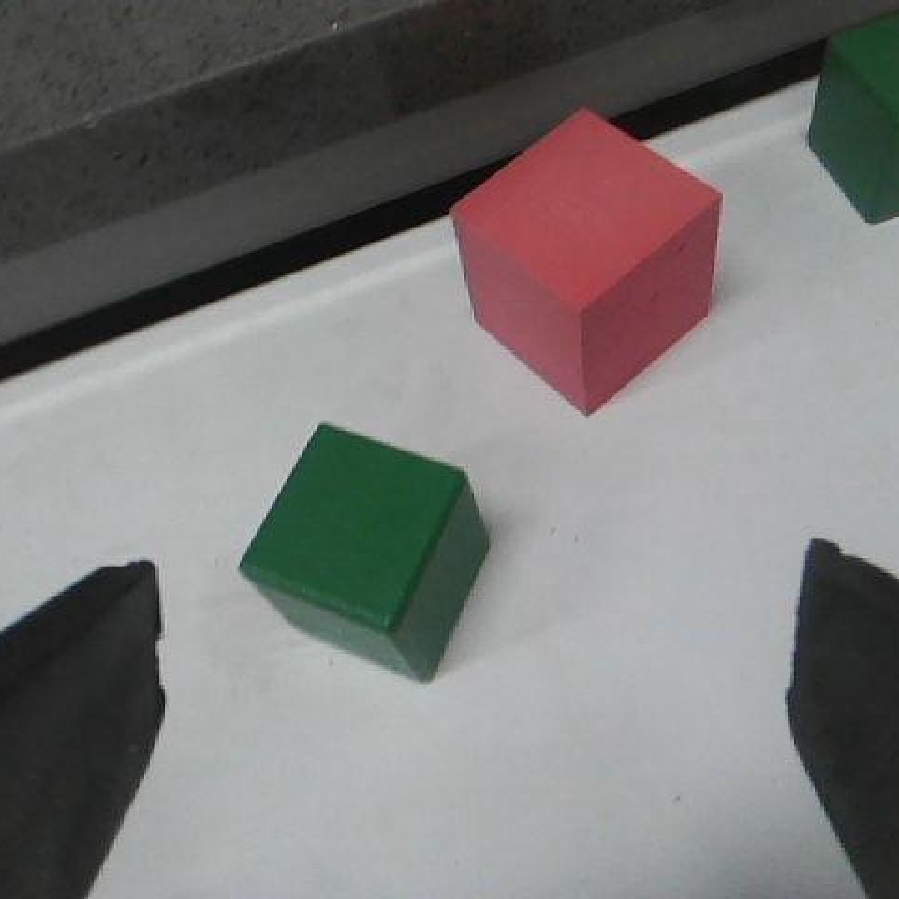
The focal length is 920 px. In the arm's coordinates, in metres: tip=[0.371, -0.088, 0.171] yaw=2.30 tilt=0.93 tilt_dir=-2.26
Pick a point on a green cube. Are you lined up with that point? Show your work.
Green cube: at (368, 547)
Spot straight below the gripper: (566, 845)
Offset right in the image ≈ -0.046 m
Offset up in the image ≈ 0.065 m
Image right, in the arm's axes = (cos(yaw), sin(yaw)) = (cos(2.30), sin(2.30)) = (-0.666, 0.746)
Image up, in the arm's axes = (-sin(yaw), cos(yaw)) = (-0.746, -0.666)
Move = offset right × image right + offset up × image up = -0.046 × (-0.666, 0.746) + 0.065 × (-0.746, -0.666) = (-0.018, -0.078) m
Goal = tip + move = (0.371, -0.088) + (-0.018, -0.078) = (0.353, -0.166) m
Distance to move = √((-0.018)² + (-0.078)²) = 0.080 m
Lined up (within 0.02 m)? 0.080 ≥ 0.02, so no
